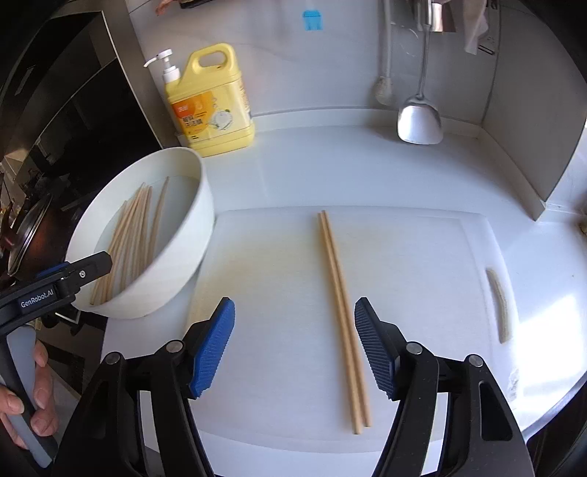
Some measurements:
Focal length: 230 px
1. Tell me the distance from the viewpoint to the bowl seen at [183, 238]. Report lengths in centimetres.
The bowl seen at [183, 238] sits about 21.5 centimetres away.
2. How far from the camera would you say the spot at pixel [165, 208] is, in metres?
The spot at pixel [165, 208] sits about 0.313 metres away.
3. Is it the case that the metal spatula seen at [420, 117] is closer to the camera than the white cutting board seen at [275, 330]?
no
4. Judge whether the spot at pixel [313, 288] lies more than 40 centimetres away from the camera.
no
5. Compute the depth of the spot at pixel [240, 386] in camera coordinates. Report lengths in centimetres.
18.3 centimetres.
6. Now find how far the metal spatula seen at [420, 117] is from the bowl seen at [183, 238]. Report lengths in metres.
Somewhere around 0.426 metres.
